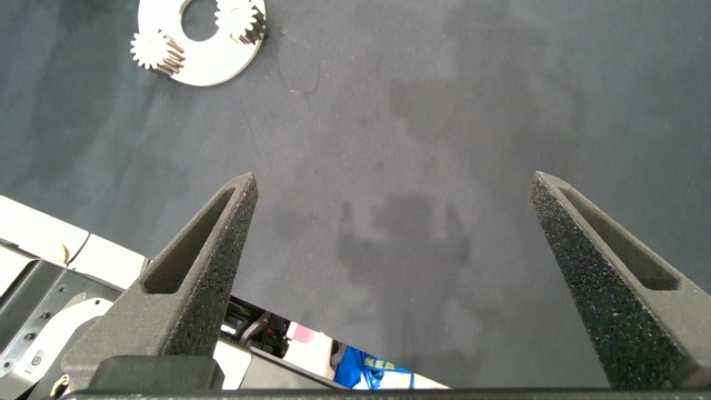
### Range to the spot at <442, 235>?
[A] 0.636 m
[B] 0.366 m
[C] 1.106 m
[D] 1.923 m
[B]

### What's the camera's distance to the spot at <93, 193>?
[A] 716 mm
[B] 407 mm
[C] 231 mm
[B]

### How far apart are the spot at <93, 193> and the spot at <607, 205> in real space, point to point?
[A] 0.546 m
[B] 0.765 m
[A]

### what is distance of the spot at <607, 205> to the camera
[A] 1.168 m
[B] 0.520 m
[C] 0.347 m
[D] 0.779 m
[C]

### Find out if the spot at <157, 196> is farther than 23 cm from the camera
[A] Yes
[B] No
[A]

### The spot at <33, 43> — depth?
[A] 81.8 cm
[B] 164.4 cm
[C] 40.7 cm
[C]

